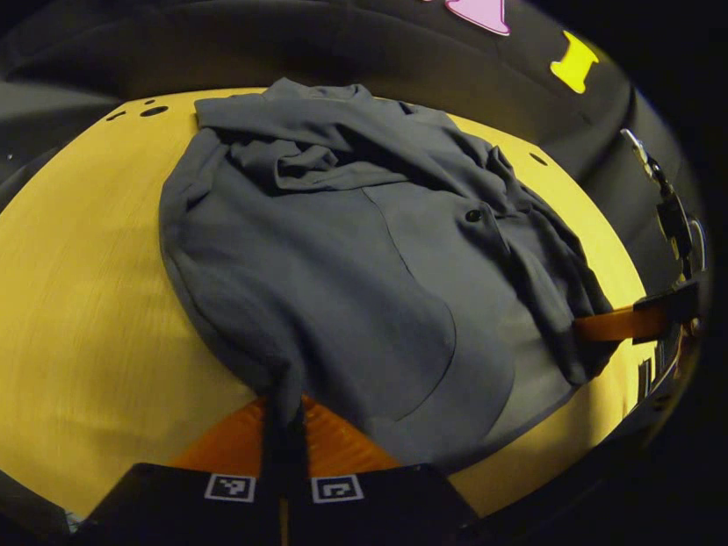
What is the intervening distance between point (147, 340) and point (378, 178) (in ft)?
0.794

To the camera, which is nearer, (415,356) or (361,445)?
(361,445)

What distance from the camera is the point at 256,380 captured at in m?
0.129

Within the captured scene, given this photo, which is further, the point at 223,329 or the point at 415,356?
the point at 415,356

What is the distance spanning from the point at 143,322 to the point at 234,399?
3.17 inches

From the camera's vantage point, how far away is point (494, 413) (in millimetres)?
145

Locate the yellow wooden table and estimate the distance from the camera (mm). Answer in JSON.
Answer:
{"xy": [68, 309], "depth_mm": 112}

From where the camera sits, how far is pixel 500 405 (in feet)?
0.488

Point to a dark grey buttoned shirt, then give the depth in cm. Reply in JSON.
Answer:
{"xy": [340, 256], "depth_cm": 19.2}

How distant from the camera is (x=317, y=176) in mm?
238

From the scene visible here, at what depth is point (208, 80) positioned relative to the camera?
37.6 centimetres

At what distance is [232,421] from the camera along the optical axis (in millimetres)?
95

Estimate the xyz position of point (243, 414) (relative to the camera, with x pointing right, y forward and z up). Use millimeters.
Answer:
(-49, 102, -72)

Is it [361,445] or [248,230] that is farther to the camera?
[248,230]

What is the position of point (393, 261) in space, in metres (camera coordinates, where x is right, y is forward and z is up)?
(0.022, 0.203, 0.010)

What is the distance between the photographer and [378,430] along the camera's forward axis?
0.420ft

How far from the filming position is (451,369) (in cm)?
16.2

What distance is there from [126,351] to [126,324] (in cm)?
2.1

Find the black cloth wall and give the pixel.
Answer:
(270, 37)

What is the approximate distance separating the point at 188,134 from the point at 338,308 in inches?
12.82
